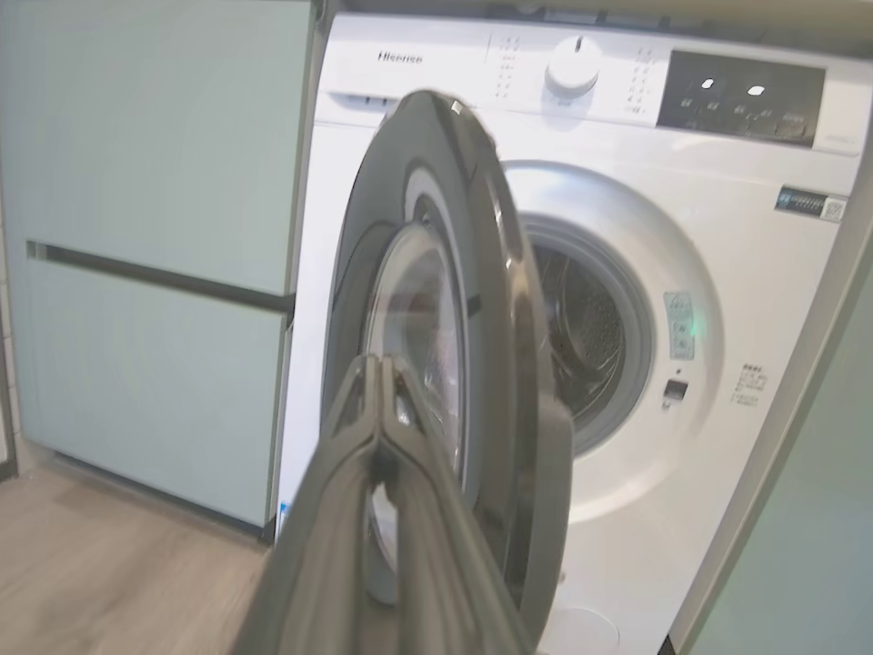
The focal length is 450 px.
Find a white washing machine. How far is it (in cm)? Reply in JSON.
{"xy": [679, 142], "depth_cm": 46.0}
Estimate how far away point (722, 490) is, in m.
0.53
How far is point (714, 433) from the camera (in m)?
0.51
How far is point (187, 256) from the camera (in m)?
0.67
